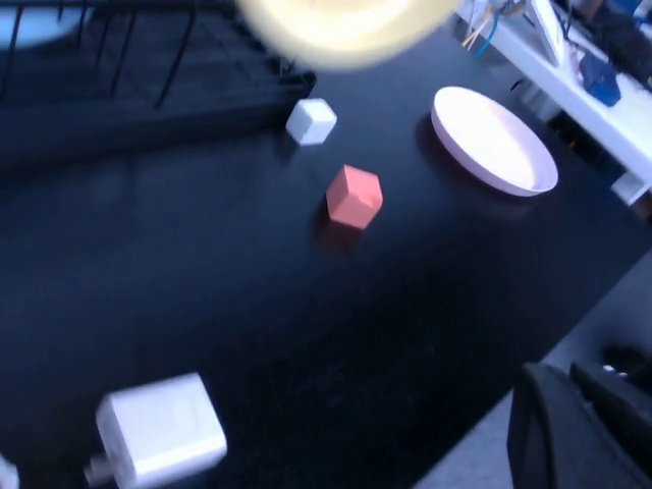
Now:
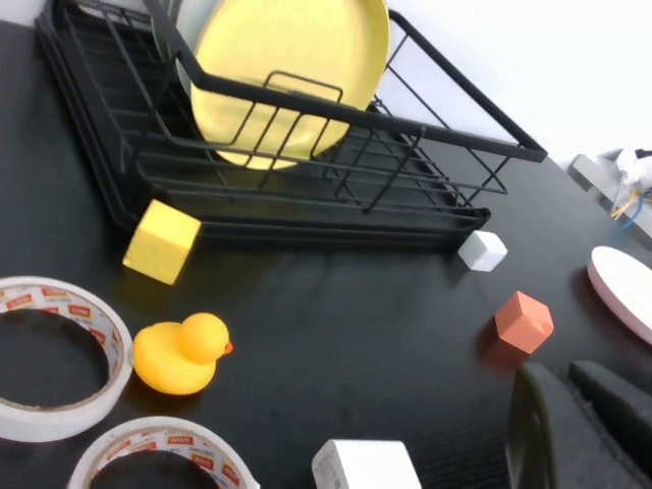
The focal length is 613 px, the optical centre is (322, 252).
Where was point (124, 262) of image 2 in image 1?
out of view
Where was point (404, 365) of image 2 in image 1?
[218, 277]
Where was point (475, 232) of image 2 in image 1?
[299, 103]
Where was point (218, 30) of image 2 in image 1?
out of view
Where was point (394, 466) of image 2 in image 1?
[188, 413]
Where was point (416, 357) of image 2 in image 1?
[232, 264]
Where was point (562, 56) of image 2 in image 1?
out of view
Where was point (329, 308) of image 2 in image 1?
[122, 230]
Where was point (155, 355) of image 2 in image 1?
out of view
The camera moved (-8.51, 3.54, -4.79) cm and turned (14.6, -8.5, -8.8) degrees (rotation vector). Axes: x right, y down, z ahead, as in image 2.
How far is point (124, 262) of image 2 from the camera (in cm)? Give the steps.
Same point in image 1: out of view, so can't triangulate
Estimated depth ≈ 41.5 cm
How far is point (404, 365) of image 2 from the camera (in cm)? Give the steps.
Same point in image 1: (218, 277)
Lens distortion: small
Without the rotation = (218, 277) rotated by (-14.6, 8.5, 8.8) degrees = (293, 427)
Disparity in x = 293 − 404 = -111 px
Pixels from centre = 293 − 322 = -29 px
Depth = (focal length × move right − pixels from centre × move ahead) ÷ disparity = (613 × (-8.51) − (-29) × (-4.79)) ÷ (-111) = (-5216.63 − 138.91) ÷ (-111) = -5355.54 ÷ (-111) = 48.2 cm
